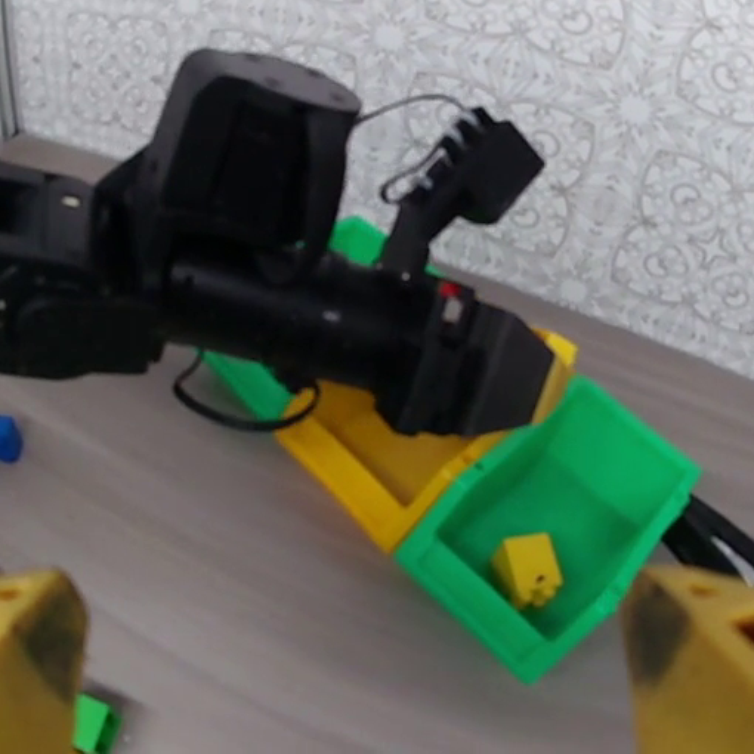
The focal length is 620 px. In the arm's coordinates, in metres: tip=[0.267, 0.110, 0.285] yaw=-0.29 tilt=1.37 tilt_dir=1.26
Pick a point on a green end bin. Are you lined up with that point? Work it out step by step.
Green end bin: at (590, 478)
Spot straight below the gripper: below the picture
Gap right in the picture ~ 0.197 m
Gap up in the picture ~ 0.220 m
Picture right, in the arm's axes = (cos(yaw), sin(yaw)) = (cos(-0.29), sin(-0.29)) = (0.958, -0.286)
Picture up, in the arm's axes = (-sin(yaw), cos(yaw)) = (0.286, 0.958)
Move = gap right * picture right + gap up * picture up = 0.197 * (0.958, -0.286) + 0.220 * (0.286, 0.958) = (0.252, 0.154) m
New position = tip + move = (0.267, 0.110) + (0.252, 0.154) = (0.519, 0.264) m
Length of the move = sqrt(0.252**2 + 0.154**2) = 0.295 m
Lined up (within 0.02 m)? 0.295 >= 0.02, so no
